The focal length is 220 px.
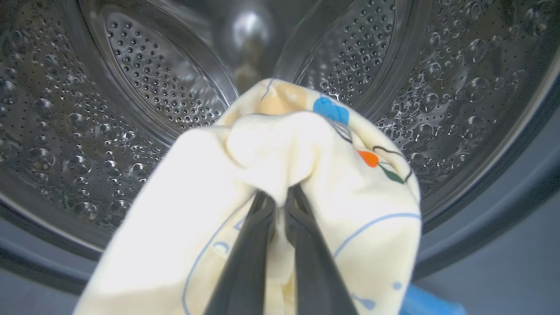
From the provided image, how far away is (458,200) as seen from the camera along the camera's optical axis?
0.417 feet

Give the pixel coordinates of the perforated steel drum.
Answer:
(153, 79)

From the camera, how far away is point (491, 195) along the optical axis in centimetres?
11.2

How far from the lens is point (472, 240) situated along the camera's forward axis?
11.3 cm

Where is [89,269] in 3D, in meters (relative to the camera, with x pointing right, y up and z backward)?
(-0.145, -0.089, -0.155)

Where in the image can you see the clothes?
(262, 144)

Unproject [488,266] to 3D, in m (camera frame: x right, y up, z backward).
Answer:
(0.106, -0.058, -0.104)

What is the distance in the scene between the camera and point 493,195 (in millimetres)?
111

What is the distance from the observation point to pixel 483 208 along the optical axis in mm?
113

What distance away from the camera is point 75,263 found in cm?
15.0

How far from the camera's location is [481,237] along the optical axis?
0.109 meters

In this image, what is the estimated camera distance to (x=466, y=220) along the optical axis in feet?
0.390
